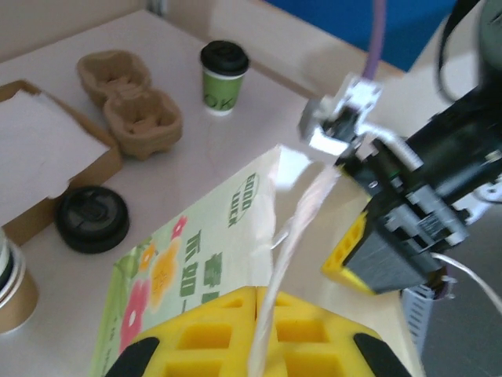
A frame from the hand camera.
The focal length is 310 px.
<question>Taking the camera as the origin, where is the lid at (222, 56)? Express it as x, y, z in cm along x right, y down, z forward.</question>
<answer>(-5.0, -22.4, 52.6)</answer>
